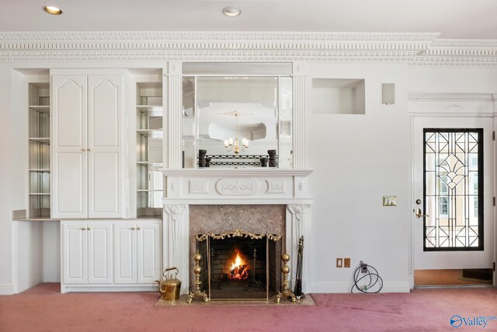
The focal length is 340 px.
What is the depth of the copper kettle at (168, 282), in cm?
351.4
